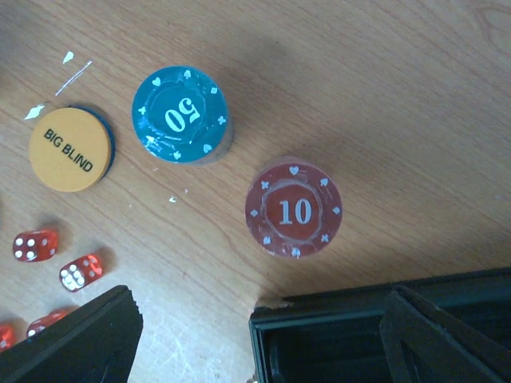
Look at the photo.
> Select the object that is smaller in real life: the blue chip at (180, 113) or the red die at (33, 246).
the red die
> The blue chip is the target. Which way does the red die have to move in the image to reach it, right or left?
right
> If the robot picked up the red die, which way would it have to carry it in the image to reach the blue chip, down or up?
up
